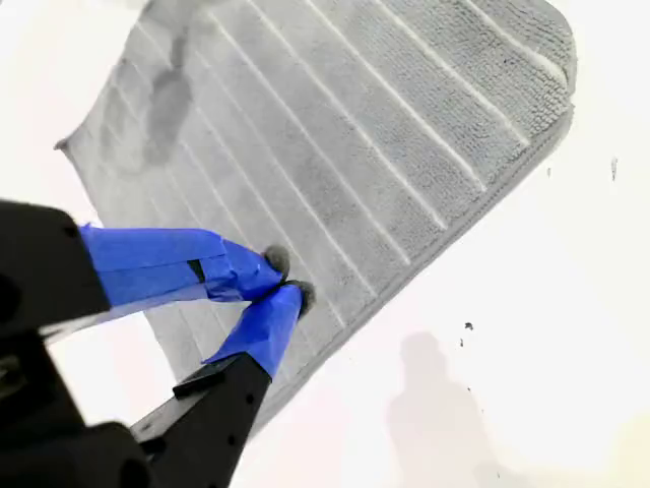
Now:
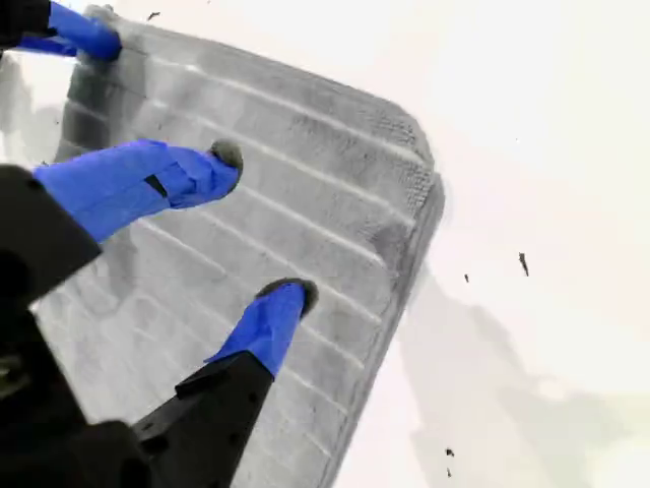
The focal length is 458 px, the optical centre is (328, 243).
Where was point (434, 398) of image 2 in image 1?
[484, 297]
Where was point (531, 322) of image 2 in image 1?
[613, 247]
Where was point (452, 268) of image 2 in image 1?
[550, 179]
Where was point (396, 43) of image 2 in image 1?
out of view
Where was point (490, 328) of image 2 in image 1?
[567, 245]
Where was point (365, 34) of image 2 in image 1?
out of view
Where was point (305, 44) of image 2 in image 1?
out of view
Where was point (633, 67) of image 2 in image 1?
out of view
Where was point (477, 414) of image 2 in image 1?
[523, 321]
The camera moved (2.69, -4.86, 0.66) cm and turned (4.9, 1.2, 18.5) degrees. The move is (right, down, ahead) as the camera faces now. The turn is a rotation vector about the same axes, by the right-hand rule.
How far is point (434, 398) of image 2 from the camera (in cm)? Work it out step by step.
Match in image 1: (484, 297)
Lens distortion: small
Corrected for the turn = (484, 297) rotated by (-4.9, -1.2, -18.5) degrees = (490, 285)
Disparity in y = 285 - 398 = -113 px
Pixels from centre = 285 - 243 = 42 px
Depth = (focal length * move down - pixels from centre * move ahead) / disparity = (458 * (-4.86) - 42 * 0.66) / (-113) = (-2225.88 - 27.72) / (-113) = -2253.6 / (-113) = 19.9 cm
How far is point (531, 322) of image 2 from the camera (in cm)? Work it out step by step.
Match in image 1: (613, 247)
Lens distortion: small
Corrected for the turn = (613, 247) rotated by (-4.9, -1.2, -18.5) degrees = (592, 197)
Disparity in y = 197 - 322 = -125 px
Pixels from centre = 197 - 243 = -46 px
Depth = (focal length * move down - pixels from centre * move ahead) / disparity = (458 * (-4.86) - (-46) * 0.66) / (-125) = (-2225.88 - (-30.36)) / (-125) = -2195.52 / (-125) = 17.6 cm
